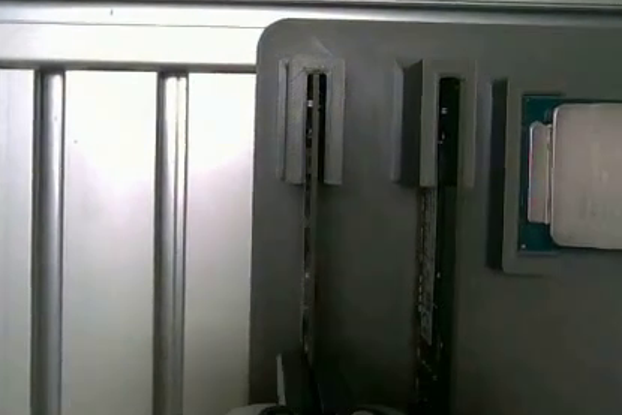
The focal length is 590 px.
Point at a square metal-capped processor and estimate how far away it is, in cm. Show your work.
Location: (615, 174)
Endpoints: (613, 249), (618, 104)
Size in pixels = √((618 - 613)² + (249 - 104)²) = 145 px
Physical size ≈ 4.2 cm
Distance from the camera = focal length · physical size / size in pixels = 590 · 4.2 / 145 = 17.1 cm
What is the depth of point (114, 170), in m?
0.191
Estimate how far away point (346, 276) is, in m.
0.181
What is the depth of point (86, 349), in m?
0.191
